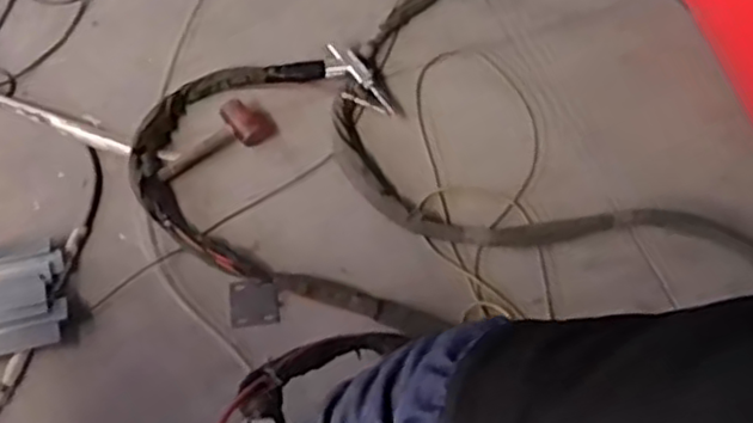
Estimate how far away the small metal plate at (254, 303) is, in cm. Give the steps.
Edge pixels: (229, 303), (279, 303)
Actual size ≈ 10.3 cm
Size in pixels = 279 - 229 = 50 px
Focal length ≈ 780 px
Depth = focal length * actual size / size in pixels = 780 * 10.3 / 50 = 160.7 cm
